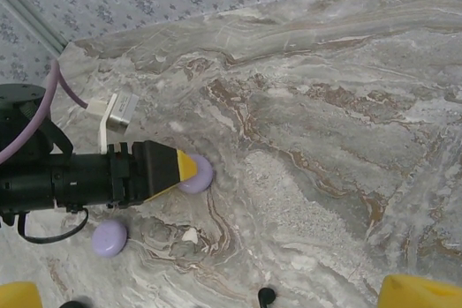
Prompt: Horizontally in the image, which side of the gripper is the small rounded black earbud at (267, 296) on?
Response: Right

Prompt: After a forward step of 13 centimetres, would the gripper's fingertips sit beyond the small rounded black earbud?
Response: No

